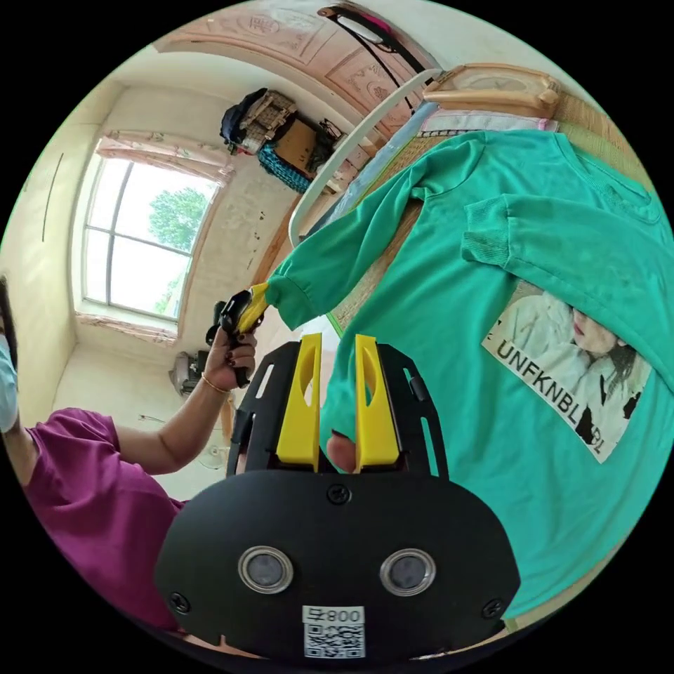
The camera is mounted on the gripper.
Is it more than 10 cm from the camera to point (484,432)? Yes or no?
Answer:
yes
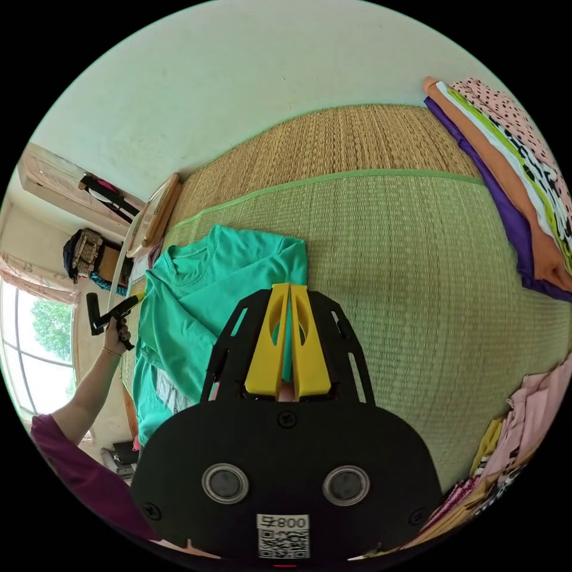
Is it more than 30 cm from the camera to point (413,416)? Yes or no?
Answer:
no
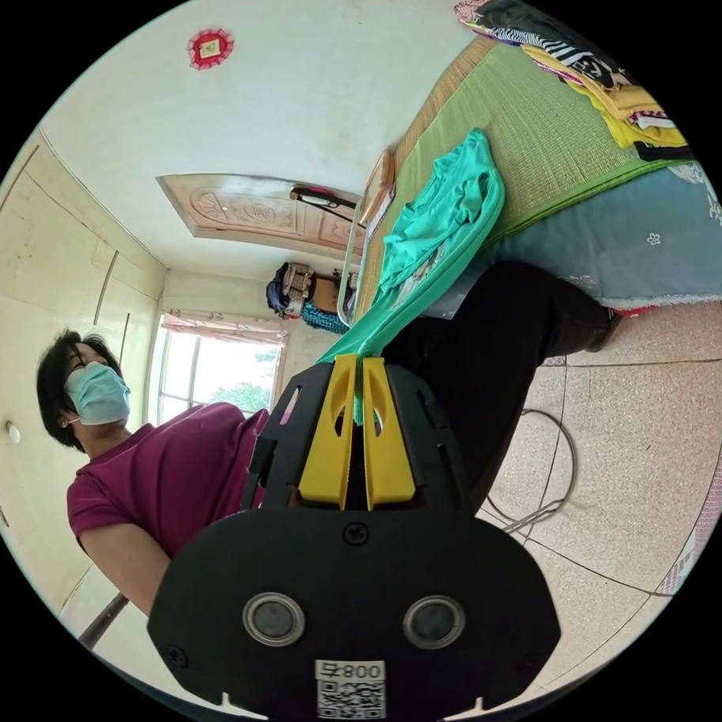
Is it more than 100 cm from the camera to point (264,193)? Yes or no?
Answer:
yes
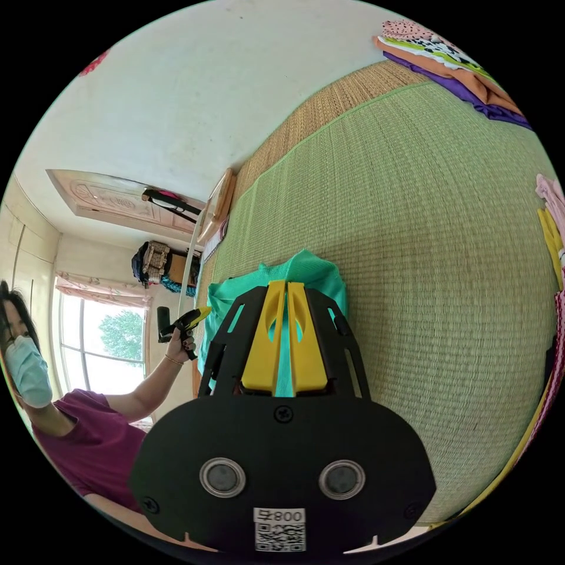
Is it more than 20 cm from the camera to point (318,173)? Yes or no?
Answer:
yes
